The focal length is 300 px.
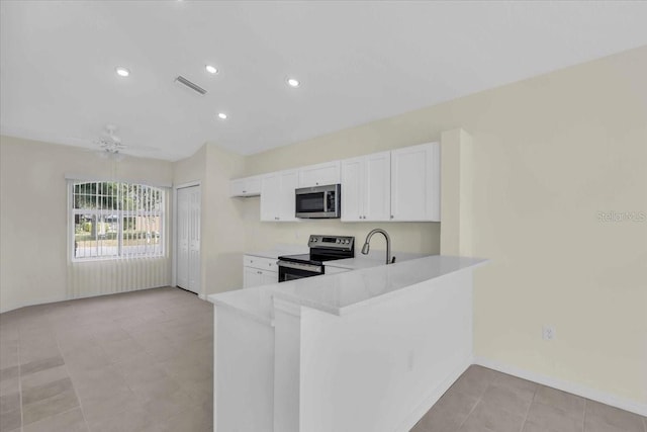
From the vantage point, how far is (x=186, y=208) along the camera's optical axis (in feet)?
19.9

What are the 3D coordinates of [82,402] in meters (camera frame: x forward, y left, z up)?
(2.31, 1.84, -1.42)

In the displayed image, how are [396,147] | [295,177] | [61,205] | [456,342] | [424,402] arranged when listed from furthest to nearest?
1. [61,205]
2. [295,177]
3. [396,147]
4. [456,342]
5. [424,402]

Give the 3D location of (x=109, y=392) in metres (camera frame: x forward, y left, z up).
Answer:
(2.45, 1.73, -1.42)

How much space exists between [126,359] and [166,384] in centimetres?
80

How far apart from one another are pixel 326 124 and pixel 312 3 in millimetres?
1830

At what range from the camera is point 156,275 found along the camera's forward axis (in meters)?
6.18

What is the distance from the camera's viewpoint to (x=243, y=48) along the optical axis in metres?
2.88

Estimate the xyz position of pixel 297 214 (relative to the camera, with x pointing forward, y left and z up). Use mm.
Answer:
(4191, 356, 14)

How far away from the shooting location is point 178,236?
6.29 metres

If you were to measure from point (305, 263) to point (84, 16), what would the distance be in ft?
10.2

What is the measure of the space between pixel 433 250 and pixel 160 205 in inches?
218

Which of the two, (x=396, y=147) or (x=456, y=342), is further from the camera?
(x=396, y=147)

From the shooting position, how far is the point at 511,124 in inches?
109

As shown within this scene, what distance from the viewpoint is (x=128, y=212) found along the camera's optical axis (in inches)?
231

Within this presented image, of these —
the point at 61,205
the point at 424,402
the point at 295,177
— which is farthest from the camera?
the point at 61,205

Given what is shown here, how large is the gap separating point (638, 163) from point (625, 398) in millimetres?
1740

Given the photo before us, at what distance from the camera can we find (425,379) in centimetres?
222

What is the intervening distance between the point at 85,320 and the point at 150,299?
110cm

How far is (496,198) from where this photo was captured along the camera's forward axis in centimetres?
284

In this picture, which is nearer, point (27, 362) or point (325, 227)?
point (27, 362)

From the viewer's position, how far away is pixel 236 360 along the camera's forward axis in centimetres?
158
